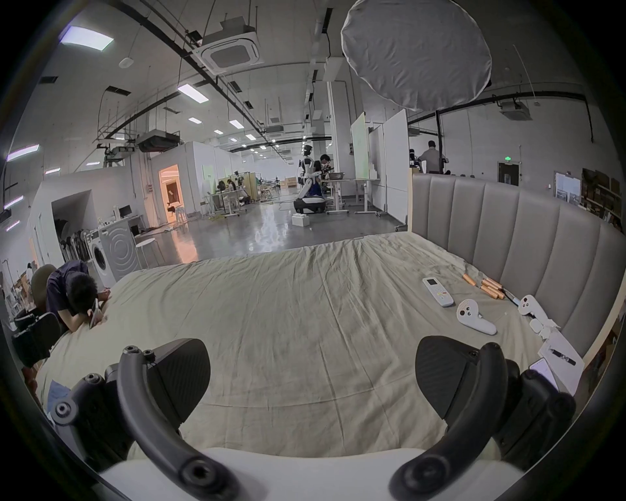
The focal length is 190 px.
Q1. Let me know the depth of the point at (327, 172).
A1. around 4.22 m

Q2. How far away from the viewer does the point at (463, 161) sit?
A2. around 5.34 m

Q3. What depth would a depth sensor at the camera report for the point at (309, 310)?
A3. around 0.51 m

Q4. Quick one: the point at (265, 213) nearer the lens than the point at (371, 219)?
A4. no

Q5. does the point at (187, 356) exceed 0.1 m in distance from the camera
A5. no

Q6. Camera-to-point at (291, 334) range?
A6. around 0.43 m

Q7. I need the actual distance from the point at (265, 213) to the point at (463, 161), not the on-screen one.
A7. around 7.88 m

